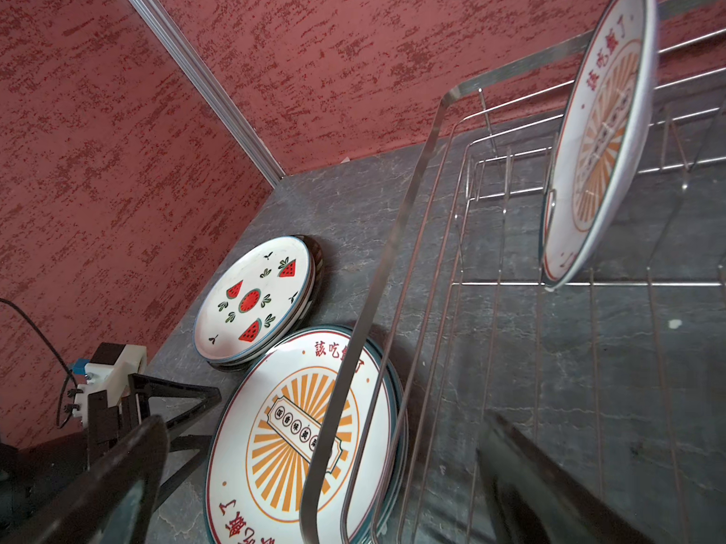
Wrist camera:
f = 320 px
[request] Which side edge of the frame is the white sunburst plate @ (607, 111) closest to: right or left?
[reply] Right.
[request] To slide the dish rack @ (623, 366) to the nearest side edge of the photo, which way should it move, right or left?
[reply] Right.
